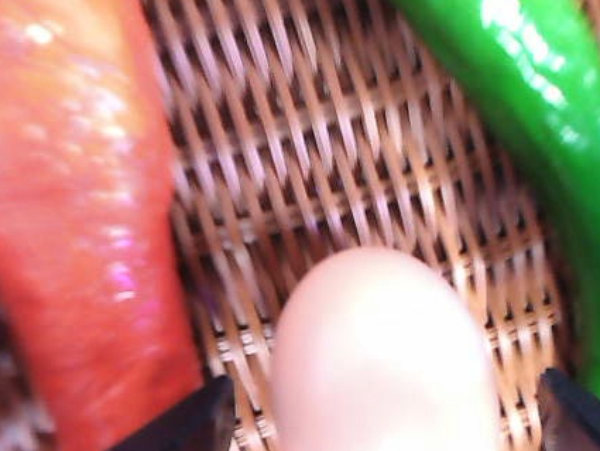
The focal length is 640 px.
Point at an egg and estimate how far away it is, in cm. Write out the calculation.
Location: (386, 403)
Opposite edges: (276, 421), (493, 387)
Size in the image = √((493 − 276)² + (421 − 387)²) = 220 px
True size ≈ 4.2 cm
Depth = focal length × true size ÷ size in the image = 640 × 4.2 ÷ 220 = 12.2 cm
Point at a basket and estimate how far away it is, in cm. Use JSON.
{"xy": [326, 139], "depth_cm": 14.1}
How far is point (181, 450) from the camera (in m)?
0.10
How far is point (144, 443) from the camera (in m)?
0.10
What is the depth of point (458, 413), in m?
0.12
